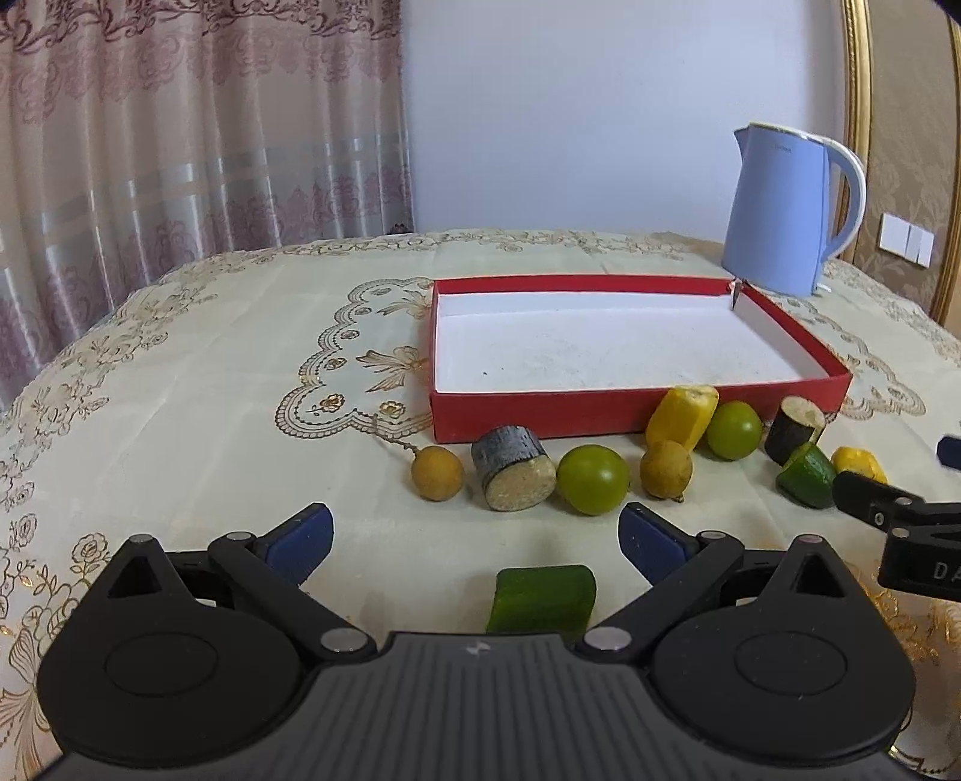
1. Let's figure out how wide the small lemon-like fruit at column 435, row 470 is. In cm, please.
2.5 centimeters.
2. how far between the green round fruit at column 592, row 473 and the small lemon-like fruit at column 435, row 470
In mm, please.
73 millimeters.
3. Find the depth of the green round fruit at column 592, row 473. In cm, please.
20.0 centimeters.
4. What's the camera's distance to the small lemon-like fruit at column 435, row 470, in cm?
21.1 centimeters.
